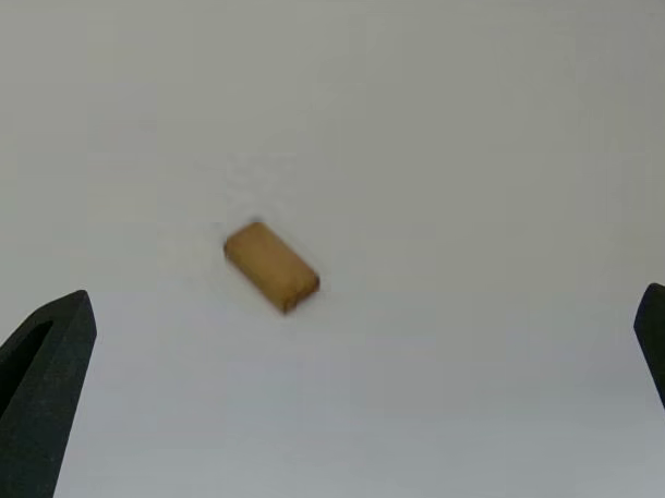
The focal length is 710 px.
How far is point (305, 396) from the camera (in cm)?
39.9
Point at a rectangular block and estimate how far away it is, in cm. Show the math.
Location: (260, 255)
Edges: (238, 232), (305, 299)
Apparent size = sqrt((305 - 238)^2 + (299 - 232)^2) = 95 px
Physical size: about 6.0 cm
Depth = focal length * physical size / apparent size = 710 * 6.0 / 95 = 44.8 cm
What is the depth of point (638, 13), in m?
0.584
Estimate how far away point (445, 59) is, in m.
0.552
